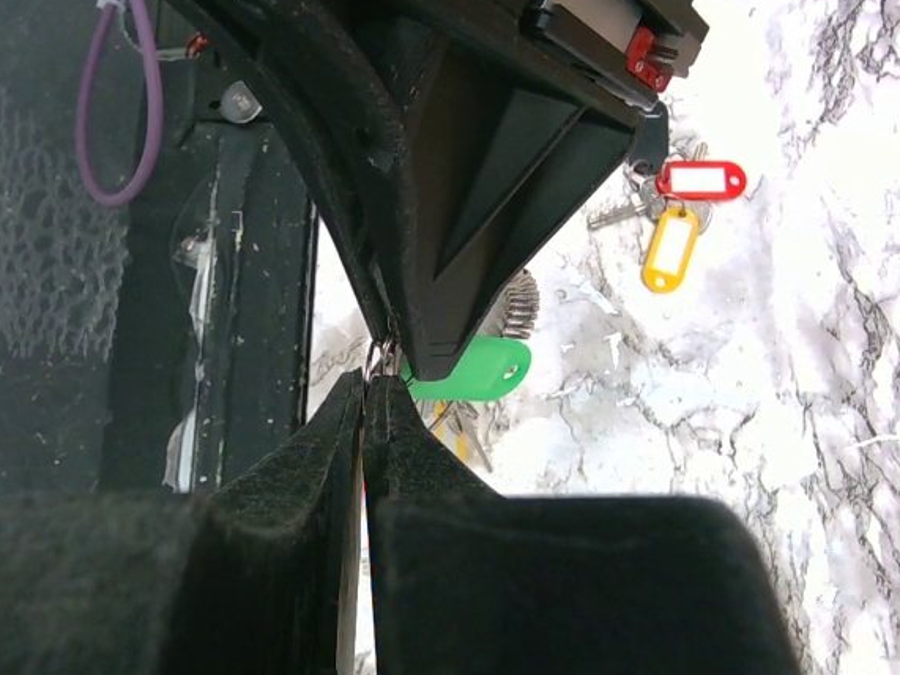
Operator: the yellow tag at (676, 232) how wide
Robot: 2.3 centimetres.
Operator: Actual length of the yellow tag at (676, 232), please.
A: 16.4 centimetres B: 5.0 centimetres C: 9.0 centimetres D: 29.8 centimetres
Robot: B
Operator: Between the green tag at (492, 368) and the red-tagged key, which is further from where the shot was taken?
A: the red-tagged key B: the green tag
Robot: A
Operator: Say the depth of the yellow tag at (676, 232).
A: 34.2 centimetres B: 57.8 centimetres C: 20.2 centimetres
Robot: A
